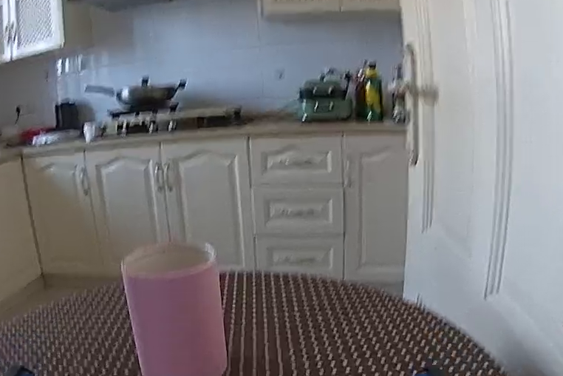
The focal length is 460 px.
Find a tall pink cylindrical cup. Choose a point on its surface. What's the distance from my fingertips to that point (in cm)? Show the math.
Where the fingertips would meet: pixel (228, 369), depth ≈ 12.9 cm
Tall pink cylindrical cup: pixel (175, 324), depth ≈ 35.2 cm
Ahead = object depth - fingertip depth = 35.2 - 12.9 = 22.3 cm
Right of the fingertips ≈ -3.9 cm
Down from the fingertips ≈ 2.7 cm
Distance = sqrt(ahead^2 + right^2 + down^2) = sqrt(22.3^2 + (-3.9)^2 + 2.7^2) = 22.8 cm
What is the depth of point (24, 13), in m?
2.190
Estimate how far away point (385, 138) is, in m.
1.758
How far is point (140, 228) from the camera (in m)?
2.163
